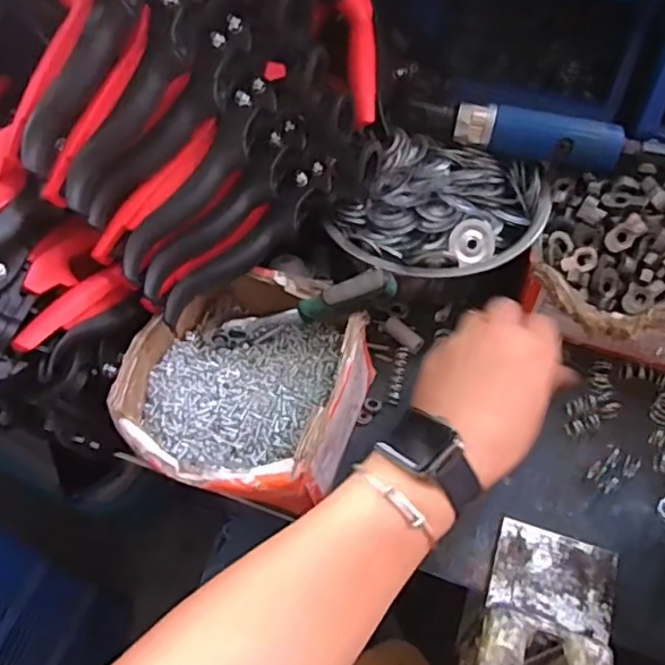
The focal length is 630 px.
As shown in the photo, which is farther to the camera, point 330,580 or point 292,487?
point 292,487

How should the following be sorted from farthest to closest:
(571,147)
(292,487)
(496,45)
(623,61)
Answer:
1. (496,45)
2. (623,61)
3. (571,147)
4. (292,487)

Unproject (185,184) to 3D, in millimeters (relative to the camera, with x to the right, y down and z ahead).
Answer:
(-98, -99, 423)

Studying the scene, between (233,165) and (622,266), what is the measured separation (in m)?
0.287

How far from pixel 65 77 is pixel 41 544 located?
0.594 meters

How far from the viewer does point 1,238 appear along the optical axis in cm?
39.0

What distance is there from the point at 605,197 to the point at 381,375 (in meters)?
0.220

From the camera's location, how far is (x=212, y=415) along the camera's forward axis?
0.434m

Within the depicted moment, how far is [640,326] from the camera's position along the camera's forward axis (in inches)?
17.52

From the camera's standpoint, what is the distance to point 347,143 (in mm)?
474

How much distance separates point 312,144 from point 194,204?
0.337 ft

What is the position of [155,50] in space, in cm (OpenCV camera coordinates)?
(-10.9, -17.4, 39.3)

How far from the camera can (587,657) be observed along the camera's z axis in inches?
14.00

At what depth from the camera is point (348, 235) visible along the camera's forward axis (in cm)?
48.9

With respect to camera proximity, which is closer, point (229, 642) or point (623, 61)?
point (229, 642)

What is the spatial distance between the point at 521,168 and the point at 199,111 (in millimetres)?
256

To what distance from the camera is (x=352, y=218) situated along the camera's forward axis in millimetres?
492

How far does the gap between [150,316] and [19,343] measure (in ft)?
0.285

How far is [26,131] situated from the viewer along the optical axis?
14.99 inches

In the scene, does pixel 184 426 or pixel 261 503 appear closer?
pixel 261 503

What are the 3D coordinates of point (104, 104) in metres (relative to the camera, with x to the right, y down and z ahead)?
(-0.143, -0.143, 0.399)

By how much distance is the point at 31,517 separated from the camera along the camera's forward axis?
2.466ft

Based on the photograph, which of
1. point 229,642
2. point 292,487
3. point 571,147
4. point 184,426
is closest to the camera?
point 229,642
